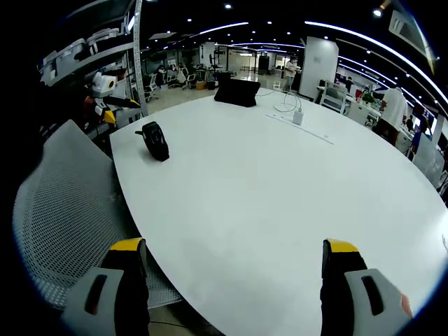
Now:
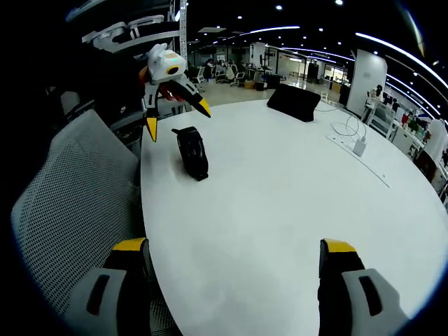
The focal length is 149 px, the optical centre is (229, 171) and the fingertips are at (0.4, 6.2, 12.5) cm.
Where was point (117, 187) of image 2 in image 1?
[101, 188]
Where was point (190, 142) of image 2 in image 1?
[152, 131]
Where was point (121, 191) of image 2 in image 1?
[105, 192]
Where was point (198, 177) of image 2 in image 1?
[162, 159]
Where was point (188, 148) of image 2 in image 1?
[152, 137]
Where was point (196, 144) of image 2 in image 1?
[157, 132]
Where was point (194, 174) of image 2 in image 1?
[158, 157]
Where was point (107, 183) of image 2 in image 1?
[92, 185]
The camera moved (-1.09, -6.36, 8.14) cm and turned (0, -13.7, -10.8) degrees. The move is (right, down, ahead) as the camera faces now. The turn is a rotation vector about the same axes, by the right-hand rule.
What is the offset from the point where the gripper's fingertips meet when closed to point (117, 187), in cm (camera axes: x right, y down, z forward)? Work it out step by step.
Match in image 1: (101, 188)
Lens distortion: too large to triangulate
Estimated depth: about 23.7 cm
Right of the camera: about -22.5 cm
Down from the camera: about 3.1 cm
From the fingertips = (right, down, depth) - fingertips = (-22.5, 3.1, 23.7) - (0.4, 6.2, 12.5) = (-22.9, -3.1, 11.2) cm
Between the fingers? no
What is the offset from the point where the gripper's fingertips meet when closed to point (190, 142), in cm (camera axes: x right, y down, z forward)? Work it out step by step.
Match in image 1: (152, 131)
Lens distortion: too large to triangulate
Estimated depth: about 26.5 cm
Right of the camera: about -7.3 cm
Down from the camera: about -5.5 cm
From the fingertips = (right, down, depth) - fingertips = (-7.3, -5.5, 26.5) - (0.4, 6.2, 12.5) = (-7.7, -11.7, 14.0) cm
Between the fingers? no
